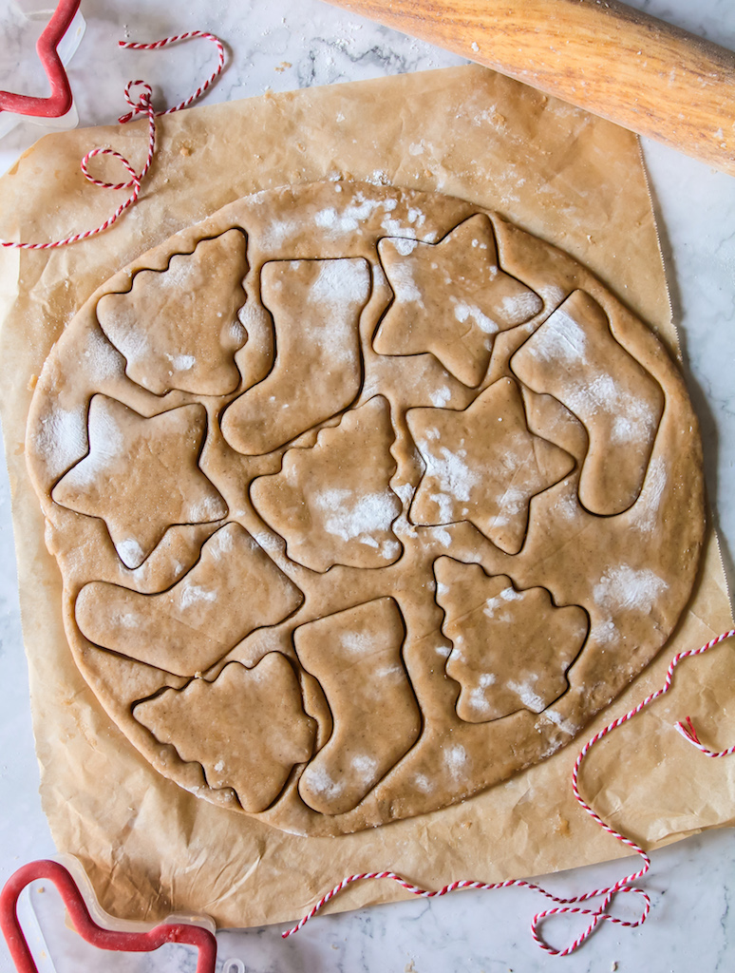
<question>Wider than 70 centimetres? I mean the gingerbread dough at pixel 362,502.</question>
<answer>No.</answer>
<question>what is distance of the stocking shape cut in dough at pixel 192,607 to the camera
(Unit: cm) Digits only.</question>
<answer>45.6</answer>
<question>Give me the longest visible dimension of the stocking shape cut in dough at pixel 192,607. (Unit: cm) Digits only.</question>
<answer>9.9</answer>
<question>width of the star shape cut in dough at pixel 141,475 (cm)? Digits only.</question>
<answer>7.1</answer>
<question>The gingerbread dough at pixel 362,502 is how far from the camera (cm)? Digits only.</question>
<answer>45.5</answer>
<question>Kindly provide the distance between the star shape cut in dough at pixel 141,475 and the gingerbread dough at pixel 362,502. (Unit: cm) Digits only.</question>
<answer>10.5</answer>
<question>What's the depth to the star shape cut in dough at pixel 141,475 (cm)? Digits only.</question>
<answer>45.7</answer>
